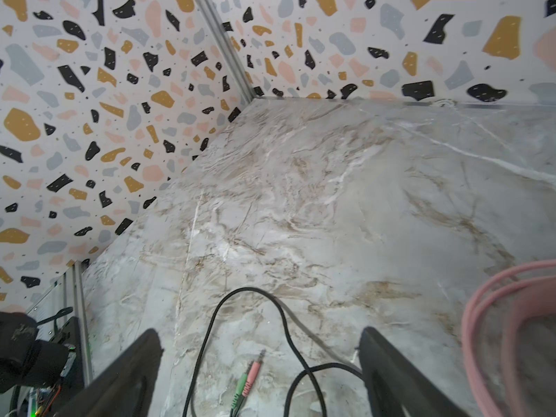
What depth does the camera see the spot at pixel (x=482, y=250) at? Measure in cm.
27.4 cm
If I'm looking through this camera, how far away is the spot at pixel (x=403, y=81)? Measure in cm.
47.5 cm
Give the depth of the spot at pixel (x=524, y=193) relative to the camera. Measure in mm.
293 mm
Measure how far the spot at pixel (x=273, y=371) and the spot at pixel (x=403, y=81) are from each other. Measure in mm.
520 mm
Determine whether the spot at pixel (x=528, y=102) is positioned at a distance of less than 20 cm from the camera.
no
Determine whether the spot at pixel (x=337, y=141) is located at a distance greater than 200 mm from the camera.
yes
